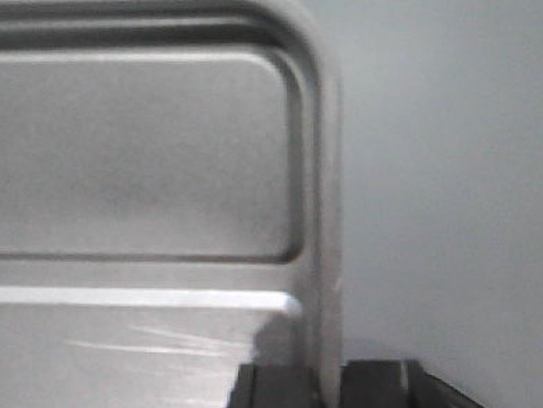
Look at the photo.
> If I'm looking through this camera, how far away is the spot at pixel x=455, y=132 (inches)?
The spot at pixel x=455, y=132 sits about 38.6 in away.
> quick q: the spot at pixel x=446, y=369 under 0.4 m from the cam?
nope
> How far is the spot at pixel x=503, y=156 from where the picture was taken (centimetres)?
Roughly 98.5 cm.
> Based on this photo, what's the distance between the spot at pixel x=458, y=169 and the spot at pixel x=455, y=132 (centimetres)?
It's about 5.3 cm.
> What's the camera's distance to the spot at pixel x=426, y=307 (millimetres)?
It's roughly 1023 mm from the lens.
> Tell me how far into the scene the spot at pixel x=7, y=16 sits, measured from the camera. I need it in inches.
5.2 in, roughly.
